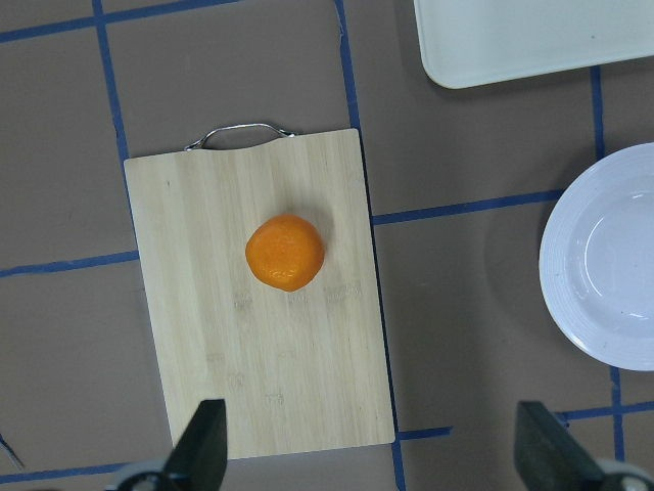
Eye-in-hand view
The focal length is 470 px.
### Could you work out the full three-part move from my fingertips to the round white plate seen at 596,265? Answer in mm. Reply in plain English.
262 millimeters to the right, 4 millimeters up and 327 millimeters forward, gripper frame.

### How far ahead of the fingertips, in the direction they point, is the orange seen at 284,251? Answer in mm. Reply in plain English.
The orange seen at 284,251: 273 millimeters.

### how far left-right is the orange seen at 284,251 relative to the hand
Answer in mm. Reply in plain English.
Around 54 millimeters to the left.

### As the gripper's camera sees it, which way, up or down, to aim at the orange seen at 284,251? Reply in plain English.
Up, toward the orange seen at 284,251.

